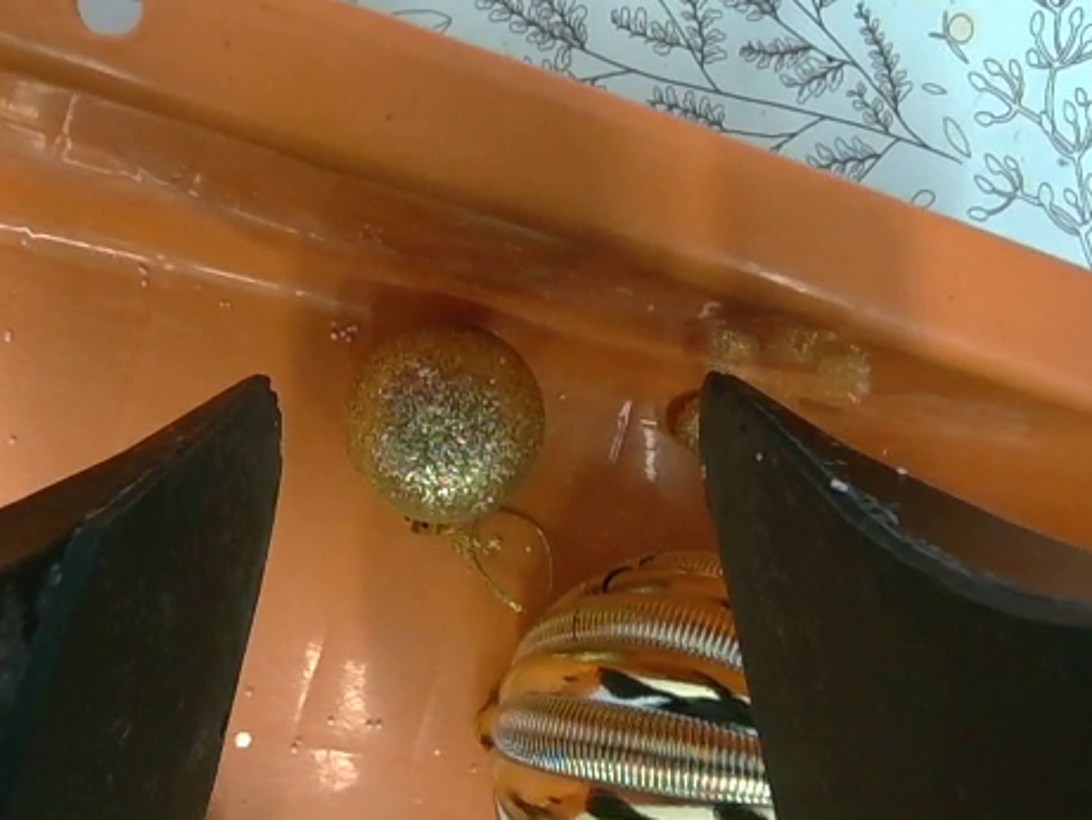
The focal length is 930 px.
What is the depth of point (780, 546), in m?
0.107
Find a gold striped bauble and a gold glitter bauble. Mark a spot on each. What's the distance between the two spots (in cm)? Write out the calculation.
Gold striped bauble: at (640, 702), depth ≈ 15.4 cm
Gold glitter bauble: at (444, 423), depth ≈ 16.3 cm
Offset in the image plane ≈ 5.6 cm
Depth offset = 16.3 - 15.4 = 0.9 cm
Straight-line distance = √(offset in the image plane² + depth offset²) = √(5.6² + 0.9²) = 5.7 cm
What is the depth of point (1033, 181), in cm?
22.9
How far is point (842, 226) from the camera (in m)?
0.101
